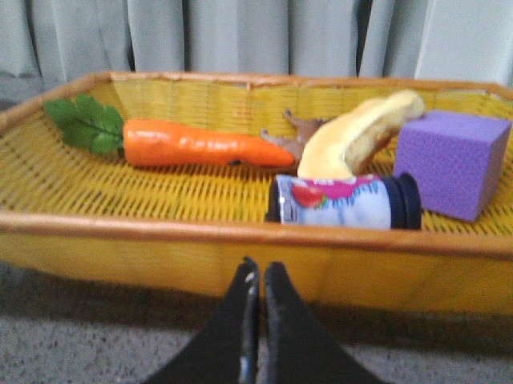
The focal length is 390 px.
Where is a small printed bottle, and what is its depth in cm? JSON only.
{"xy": [374, 202], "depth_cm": 21.8}
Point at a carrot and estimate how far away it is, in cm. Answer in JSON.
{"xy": [154, 143], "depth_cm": 31.7}
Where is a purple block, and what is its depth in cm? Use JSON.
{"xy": [451, 151], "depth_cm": 26.6}
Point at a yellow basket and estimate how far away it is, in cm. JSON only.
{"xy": [200, 203], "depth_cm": 29.2}
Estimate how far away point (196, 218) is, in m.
0.274
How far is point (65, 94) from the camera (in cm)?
32.9
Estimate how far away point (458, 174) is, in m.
0.268
